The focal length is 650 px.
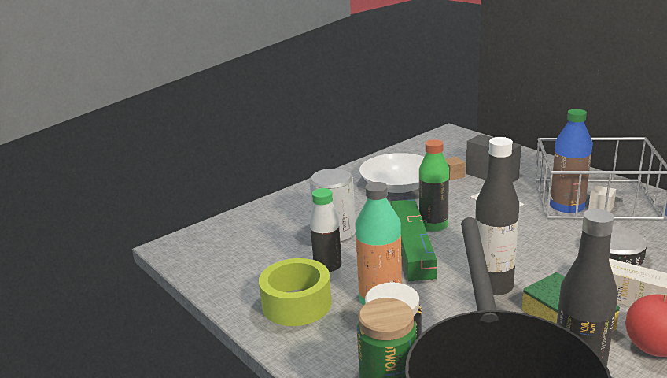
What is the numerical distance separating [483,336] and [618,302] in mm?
285

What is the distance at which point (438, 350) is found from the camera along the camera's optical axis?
739mm

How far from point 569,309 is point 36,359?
178.1 centimetres

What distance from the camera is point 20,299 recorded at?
2.302 m

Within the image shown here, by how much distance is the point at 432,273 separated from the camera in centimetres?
99.8

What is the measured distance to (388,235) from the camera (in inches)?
34.99

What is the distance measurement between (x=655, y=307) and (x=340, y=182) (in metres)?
0.500

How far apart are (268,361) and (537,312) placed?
0.371m

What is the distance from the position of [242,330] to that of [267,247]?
0.223m

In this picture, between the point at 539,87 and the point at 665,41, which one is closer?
the point at 665,41

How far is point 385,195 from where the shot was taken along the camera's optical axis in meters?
0.884

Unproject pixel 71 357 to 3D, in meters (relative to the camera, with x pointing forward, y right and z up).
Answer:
(2.000, -0.801, -0.517)

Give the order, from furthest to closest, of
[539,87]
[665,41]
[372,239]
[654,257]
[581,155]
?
[539,87]
[665,41]
[581,155]
[654,257]
[372,239]

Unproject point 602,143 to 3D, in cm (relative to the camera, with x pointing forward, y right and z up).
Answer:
(142.7, 58.7, 9.9)

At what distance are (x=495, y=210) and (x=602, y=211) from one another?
0.213 m

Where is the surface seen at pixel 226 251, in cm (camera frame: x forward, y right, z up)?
(111.6, -18.2, -10.7)

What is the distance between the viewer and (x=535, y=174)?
4.179 feet

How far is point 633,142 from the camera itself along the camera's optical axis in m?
1.369

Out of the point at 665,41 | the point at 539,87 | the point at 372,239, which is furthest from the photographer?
the point at 539,87

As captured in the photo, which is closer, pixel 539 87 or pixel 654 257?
pixel 654 257

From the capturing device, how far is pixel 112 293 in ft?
7.550

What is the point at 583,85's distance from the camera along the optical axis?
141.7 centimetres
